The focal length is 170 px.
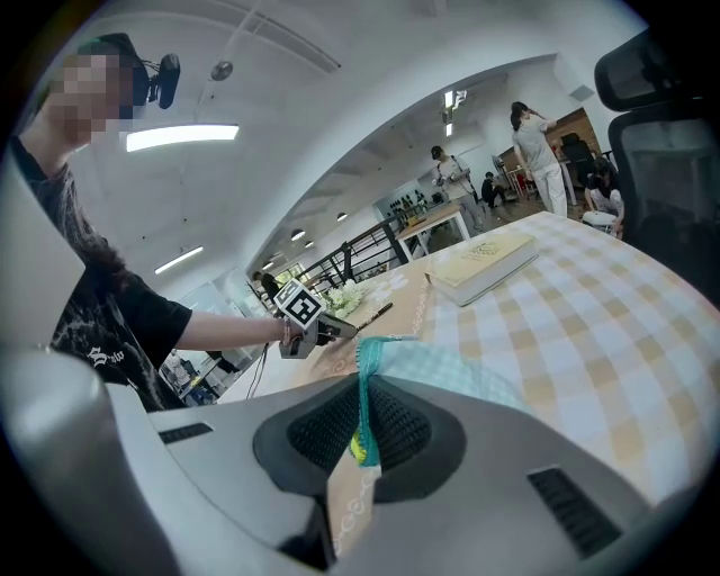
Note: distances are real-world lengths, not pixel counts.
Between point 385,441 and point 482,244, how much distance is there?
0.44 metres

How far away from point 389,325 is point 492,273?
9.30 inches

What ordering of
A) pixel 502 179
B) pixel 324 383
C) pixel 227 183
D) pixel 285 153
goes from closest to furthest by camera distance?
pixel 324 383 < pixel 285 153 < pixel 227 183 < pixel 502 179

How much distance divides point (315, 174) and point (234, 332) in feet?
10.37

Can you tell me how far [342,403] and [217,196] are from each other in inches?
212.38

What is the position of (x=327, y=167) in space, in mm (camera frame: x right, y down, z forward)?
(-615, -2059, 2415)

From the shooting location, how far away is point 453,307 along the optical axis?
30.3cm

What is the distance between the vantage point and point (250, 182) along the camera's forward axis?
2964mm

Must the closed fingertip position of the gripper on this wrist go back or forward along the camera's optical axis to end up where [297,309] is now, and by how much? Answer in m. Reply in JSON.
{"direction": "forward", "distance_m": 0.207}

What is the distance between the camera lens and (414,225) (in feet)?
7.20

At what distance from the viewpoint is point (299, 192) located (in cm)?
283.8

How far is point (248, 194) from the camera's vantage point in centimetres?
315.2

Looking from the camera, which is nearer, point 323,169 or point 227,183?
point 323,169

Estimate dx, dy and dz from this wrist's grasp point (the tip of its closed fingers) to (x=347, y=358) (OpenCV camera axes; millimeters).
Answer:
(-32, 94, 248)

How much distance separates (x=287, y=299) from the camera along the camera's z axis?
1.012 ft

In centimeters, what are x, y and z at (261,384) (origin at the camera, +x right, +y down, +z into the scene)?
(-32.7, 29.5, 44.7)

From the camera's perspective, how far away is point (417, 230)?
194.6 cm

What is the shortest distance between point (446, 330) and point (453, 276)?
109 mm

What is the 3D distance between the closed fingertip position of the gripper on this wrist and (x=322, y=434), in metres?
0.05

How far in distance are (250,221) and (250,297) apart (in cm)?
272.5

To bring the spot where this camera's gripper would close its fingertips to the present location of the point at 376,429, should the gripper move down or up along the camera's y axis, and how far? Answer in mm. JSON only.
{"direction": "down", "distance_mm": 33}

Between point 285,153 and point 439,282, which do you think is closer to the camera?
point 439,282

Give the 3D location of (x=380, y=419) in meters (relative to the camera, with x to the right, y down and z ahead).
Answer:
(0.009, 0.074, 0.084)

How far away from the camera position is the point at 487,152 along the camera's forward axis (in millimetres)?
3578

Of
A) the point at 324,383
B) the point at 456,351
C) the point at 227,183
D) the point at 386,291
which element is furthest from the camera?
the point at 227,183

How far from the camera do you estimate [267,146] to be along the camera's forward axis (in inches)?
95.02

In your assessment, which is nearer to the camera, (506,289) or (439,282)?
(506,289)
